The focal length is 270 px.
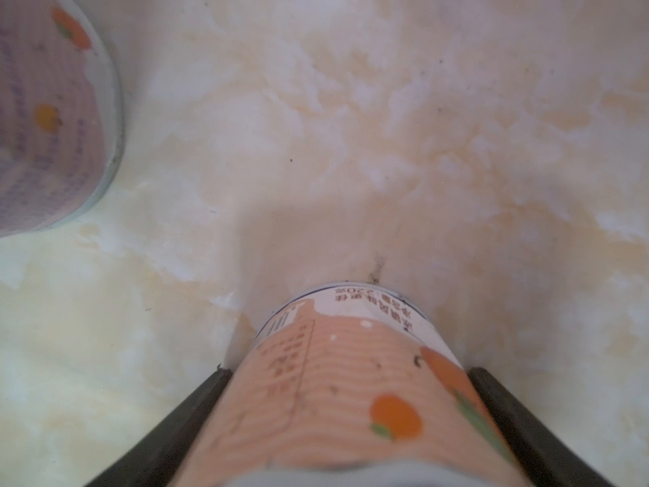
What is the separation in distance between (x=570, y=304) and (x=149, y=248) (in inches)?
5.64

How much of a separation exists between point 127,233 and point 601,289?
160mm

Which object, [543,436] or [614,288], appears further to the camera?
[614,288]

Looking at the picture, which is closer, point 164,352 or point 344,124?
point 344,124

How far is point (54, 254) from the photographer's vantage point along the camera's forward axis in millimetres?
99

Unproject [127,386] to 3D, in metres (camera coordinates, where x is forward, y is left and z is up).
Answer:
(0.107, 0.070, -0.048)

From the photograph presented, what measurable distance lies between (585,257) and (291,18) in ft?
0.385

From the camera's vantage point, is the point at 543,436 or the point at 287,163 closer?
the point at 543,436

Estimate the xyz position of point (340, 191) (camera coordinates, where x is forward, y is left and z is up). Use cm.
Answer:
(8.6, -0.6, 1.6)

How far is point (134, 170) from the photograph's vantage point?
91mm

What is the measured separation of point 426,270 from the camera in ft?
0.292

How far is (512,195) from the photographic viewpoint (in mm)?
82

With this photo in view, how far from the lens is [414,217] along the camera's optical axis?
86 mm

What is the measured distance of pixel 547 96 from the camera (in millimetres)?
76

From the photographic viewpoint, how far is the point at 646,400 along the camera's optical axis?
0.092m

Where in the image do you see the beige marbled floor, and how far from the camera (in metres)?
(416, 126), 0.081 metres

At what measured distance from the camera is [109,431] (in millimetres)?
111
